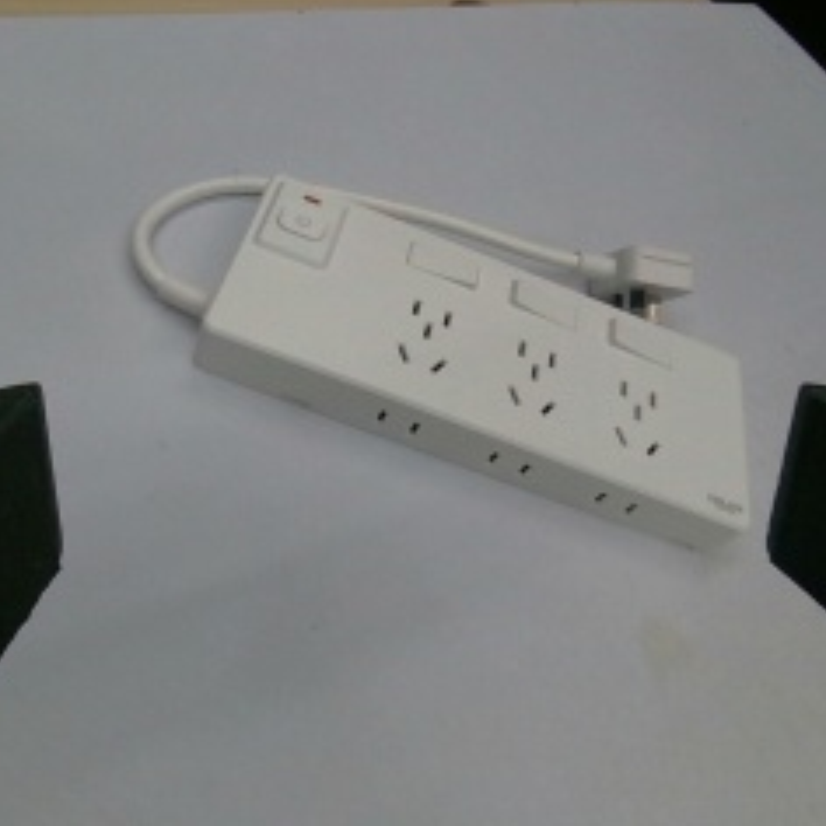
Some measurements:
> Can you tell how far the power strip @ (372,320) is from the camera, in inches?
11.0 inches.
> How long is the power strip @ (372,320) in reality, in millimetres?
207 millimetres.
